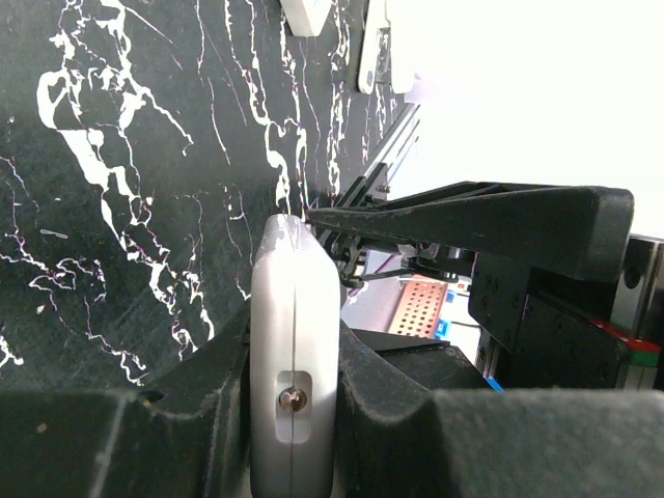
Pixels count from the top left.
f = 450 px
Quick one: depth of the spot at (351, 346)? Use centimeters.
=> I'd estimate 10.2 cm.
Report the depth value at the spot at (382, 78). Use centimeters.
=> The camera is 49.3 cm from the spot at (382, 78).
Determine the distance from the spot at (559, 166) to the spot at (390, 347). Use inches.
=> Looks like 25.0 in.
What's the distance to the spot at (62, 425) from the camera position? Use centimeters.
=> Looks like 3.1 cm.
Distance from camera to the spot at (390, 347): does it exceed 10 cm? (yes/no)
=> Yes.
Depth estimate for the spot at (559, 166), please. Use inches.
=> The depth is 28.1 in.
